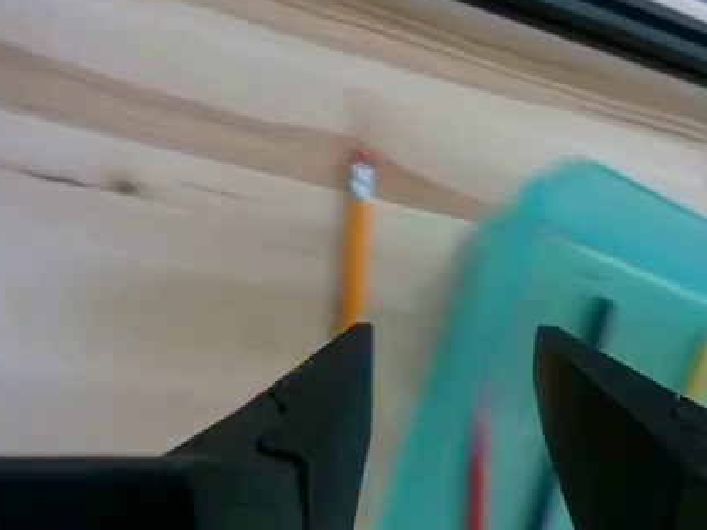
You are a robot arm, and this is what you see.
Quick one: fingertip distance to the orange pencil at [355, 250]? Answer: 0.118 m
